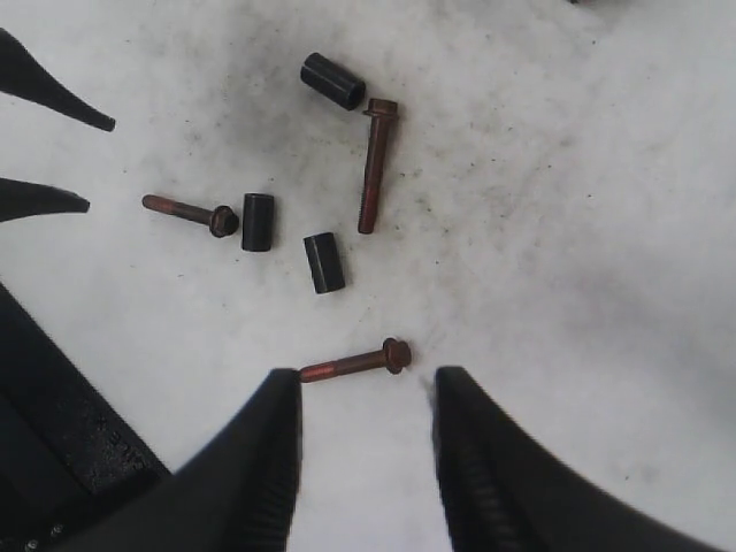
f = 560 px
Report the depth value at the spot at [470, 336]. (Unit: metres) 0.306m.
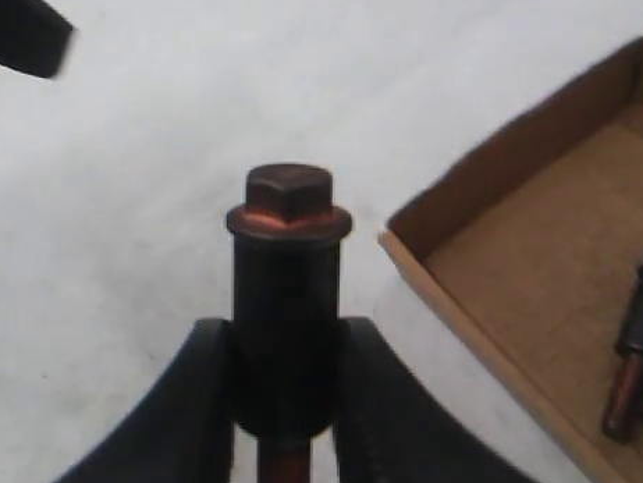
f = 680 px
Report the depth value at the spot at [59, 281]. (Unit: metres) 0.365m.
